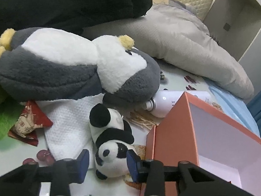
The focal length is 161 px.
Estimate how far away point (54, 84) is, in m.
0.207
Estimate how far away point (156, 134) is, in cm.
26.6
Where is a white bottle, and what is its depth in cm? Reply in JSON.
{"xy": [165, 101], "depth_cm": 31.5}
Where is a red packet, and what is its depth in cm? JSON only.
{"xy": [29, 125], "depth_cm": 20.4}
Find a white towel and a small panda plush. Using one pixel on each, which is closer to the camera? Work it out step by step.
White towel: pixel (68, 130), depth ~ 23.4 cm
Small panda plush: pixel (111, 145), depth ~ 19.5 cm
Comparison: 19.5 < 23.4
Closer to the camera: small panda plush
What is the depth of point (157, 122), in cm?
33.5
